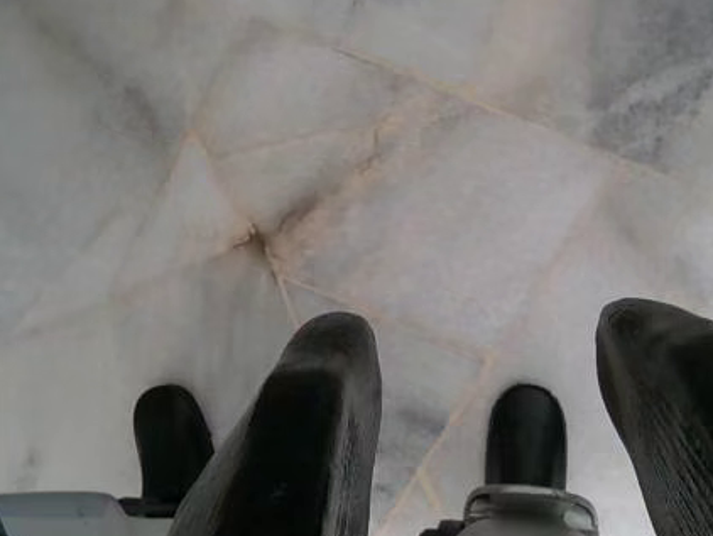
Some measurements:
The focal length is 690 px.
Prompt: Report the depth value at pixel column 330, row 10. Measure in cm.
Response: 73.1 centimetres

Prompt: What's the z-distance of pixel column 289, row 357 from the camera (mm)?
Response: 82 millimetres

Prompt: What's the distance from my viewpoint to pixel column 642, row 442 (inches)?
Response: 3.3 inches

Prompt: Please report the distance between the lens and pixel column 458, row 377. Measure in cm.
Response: 65.2 centimetres

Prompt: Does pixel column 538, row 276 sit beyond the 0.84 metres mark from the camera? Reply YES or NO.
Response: NO

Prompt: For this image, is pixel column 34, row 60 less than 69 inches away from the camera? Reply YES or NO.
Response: YES

